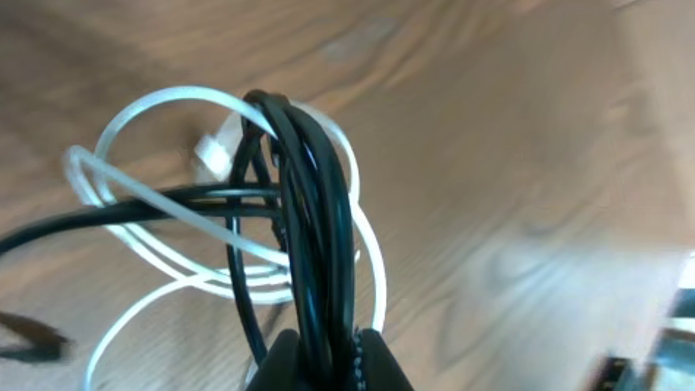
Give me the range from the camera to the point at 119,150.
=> 0.258 meters
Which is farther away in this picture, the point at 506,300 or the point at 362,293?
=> the point at 506,300
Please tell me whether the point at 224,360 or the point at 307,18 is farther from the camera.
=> the point at 307,18
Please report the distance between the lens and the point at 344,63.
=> 0.367 meters
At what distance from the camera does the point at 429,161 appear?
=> 0.410 meters
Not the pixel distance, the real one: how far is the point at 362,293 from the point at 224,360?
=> 0.110 meters
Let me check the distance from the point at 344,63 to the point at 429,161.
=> 0.112 meters
